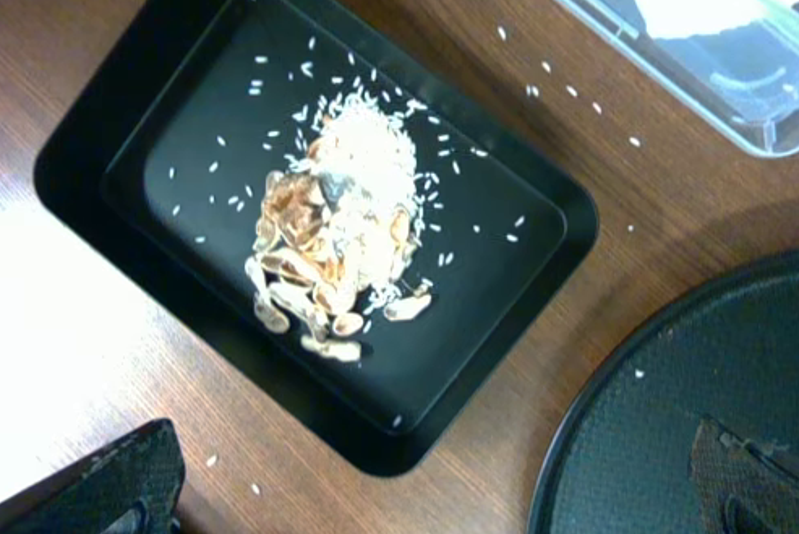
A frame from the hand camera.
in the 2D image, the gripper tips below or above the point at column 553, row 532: above
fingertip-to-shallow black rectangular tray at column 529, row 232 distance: 8.7 inches
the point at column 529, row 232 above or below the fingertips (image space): above
